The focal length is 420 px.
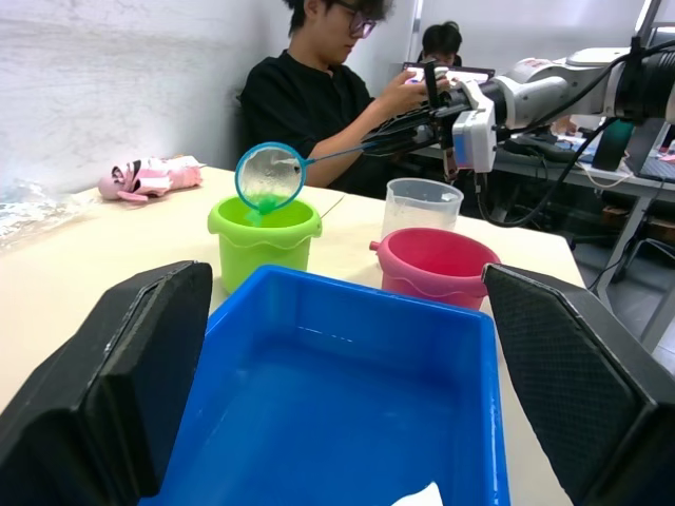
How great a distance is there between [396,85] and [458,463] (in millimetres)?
714

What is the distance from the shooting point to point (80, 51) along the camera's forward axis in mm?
710

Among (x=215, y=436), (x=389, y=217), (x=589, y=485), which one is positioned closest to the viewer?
(x=589, y=485)

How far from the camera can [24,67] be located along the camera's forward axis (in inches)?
25.09

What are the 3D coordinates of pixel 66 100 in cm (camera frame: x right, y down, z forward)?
(-45.4, -26.1, 70.4)

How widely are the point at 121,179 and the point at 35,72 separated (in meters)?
0.201

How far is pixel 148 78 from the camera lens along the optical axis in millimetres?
837

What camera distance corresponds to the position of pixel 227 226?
427 millimetres

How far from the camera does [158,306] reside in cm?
7.0

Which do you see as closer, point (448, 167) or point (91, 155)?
point (448, 167)

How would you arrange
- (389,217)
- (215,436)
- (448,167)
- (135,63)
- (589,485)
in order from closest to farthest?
(589,485) → (215,436) → (448,167) → (389,217) → (135,63)

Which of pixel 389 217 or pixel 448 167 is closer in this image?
pixel 448 167

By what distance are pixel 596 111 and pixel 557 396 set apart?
16.99 inches

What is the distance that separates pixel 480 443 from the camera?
23.4cm

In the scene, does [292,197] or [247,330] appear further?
[292,197]

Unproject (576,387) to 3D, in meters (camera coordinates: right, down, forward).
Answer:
(0.039, 0.022, 0.066)

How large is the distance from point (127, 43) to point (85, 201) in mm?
331

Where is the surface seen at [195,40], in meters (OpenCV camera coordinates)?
(-0.308, -0.476, 0.923)

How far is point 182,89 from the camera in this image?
3.031ft

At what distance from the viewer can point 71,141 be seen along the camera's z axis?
2.376ft

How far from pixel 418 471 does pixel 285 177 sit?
1.050 ft

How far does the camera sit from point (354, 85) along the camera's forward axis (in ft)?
3.581

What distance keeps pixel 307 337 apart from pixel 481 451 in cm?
18.4
